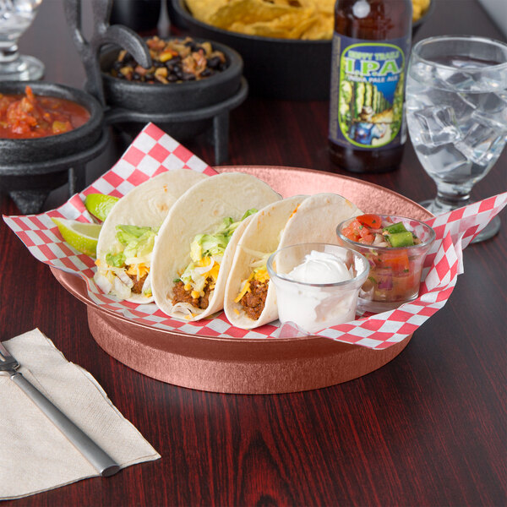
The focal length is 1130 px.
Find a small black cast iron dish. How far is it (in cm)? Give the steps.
Location: (172, 98)
Edge pixels: (106, 101), (245, 93)
Size in the image = √((245 − 106)² + (101 − 93)²) = 139 px
Real size ≈ 11.5 cm
Distance from the camera = focal length × real size ÷ size in the image = 1130 × 11.5 ÷ 139 = 93.5 cm
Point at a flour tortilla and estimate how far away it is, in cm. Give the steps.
Location: (200, 221)
Edge pixels: (158, 306), (241, 172)
Size in the image = √((241 − 158)² + (306 − 172)²) = 158 px
Real size ≈ 10.5 cm
Distance from the camera = focal length × real size ÷ size in the image = 1130 × 10.5 ÷ 158 = 75.1 cm
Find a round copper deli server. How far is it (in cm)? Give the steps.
Location: (241, 351)
Edge pixels: (133, 368), (430, 216)
Size in the image = √((430 − 133)² + (368 − 216)²) = 334 px
Real size ≈ 19.9 cm
Distance from the camera = focal length × real size ÷ size in the image = 1130 × 19.9 ÷ 334 = 67.3 cm
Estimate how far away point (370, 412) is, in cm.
66.5
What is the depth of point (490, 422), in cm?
66.3
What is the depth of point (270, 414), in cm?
66.3
